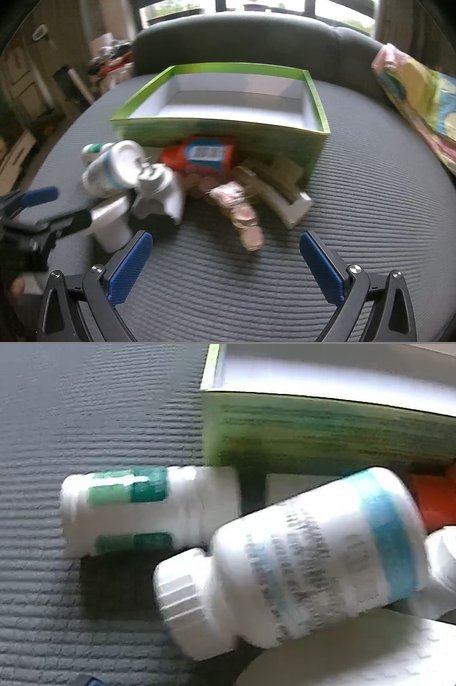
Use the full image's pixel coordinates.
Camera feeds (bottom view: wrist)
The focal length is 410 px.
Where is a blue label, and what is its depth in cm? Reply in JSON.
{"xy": [391, 537], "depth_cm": 13.7}
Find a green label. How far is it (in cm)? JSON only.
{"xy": [148, 485], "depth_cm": 17.3}
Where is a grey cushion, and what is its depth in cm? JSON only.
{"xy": [51, 408], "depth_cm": 24.5}
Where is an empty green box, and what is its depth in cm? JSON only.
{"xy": [390, 435], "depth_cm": 19.3}
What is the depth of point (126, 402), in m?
0.255
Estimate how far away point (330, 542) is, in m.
0.139
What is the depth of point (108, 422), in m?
0.243
